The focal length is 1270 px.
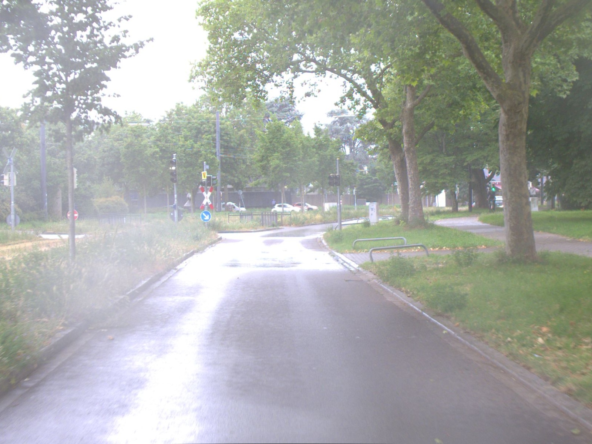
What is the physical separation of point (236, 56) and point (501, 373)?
1641 inches

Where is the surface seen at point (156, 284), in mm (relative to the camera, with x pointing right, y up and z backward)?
(-2488, -1113, -22617)

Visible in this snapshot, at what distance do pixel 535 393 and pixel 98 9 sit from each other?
40.0 feet

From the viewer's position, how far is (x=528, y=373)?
1132cm

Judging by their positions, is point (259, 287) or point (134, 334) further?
point (259, 287)

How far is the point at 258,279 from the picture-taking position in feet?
82.1

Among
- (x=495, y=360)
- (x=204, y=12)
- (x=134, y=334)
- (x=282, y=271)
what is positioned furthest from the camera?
(x=204, y=12)

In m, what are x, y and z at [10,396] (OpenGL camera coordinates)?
(-2.23, -1.36, -9.90)

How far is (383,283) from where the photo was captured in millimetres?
24069

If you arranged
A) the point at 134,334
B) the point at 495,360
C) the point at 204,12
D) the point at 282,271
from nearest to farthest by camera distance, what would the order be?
the point at 495,360
the point at 134,334
the point at 282,271
the point at 204,12

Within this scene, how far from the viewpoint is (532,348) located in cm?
1273

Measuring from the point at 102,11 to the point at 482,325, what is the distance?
8.93 m

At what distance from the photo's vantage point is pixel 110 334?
14.3m

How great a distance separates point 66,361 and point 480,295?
866 cm

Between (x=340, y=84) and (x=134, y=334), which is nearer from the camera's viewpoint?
(x=134, y=334)

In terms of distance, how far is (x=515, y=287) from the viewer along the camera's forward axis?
62.9 feet

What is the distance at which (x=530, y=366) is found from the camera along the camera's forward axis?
1159 cm

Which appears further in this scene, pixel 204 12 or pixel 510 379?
pixel 204 12

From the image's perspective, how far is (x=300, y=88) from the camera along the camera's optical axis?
186 ft

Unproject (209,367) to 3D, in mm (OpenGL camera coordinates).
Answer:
(-805, -1339, -11765)

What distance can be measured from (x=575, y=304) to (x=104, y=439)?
8.40 metres

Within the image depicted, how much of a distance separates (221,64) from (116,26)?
3168cm

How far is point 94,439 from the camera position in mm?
8092
